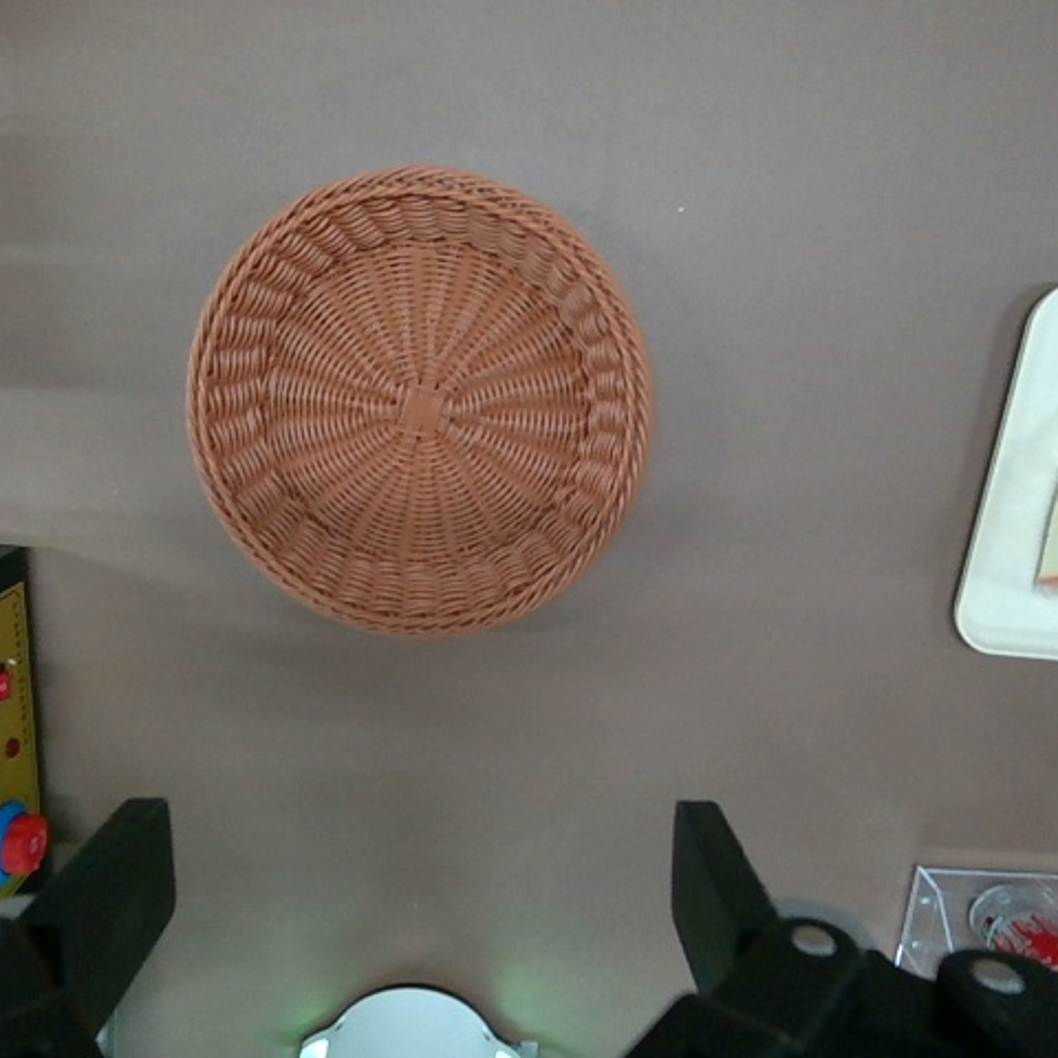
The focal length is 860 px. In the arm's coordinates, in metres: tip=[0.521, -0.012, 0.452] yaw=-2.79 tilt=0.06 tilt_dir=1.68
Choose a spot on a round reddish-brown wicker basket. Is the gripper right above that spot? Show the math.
Round reddish-brown wicker basket: pixel (422, 364)
Going straight down, the gripper lands at: (480, 473)
Error right in the picture ≈ -0.038 m
Error up in the picture ≈ 0.074 m
Picture right, in the arm's axes = (cos(yaw), sin(yaw)) = (cos(-2.79), sin(-2.79)) = (-0.939, -0.344)
Picture up, in the arm's axes = (-sin(yaw), cos(yaw)) = (0.344, -0.939)
Move = error right × picture right + error up × picture up = -0.038 × (-0.939, -0.344) + 0.074 × (0.344, -0.939) = (0.061, -0.056) m
New position = tip + move = (0.521, -0.012) + (0.061, -0.056) = (0.582, -0.068) m
Distance to move = √(0.061² + (-0.056)²) = 0.083 m
Lined up (within 0.02 m)? 0.083 ≥ 0.02, so no
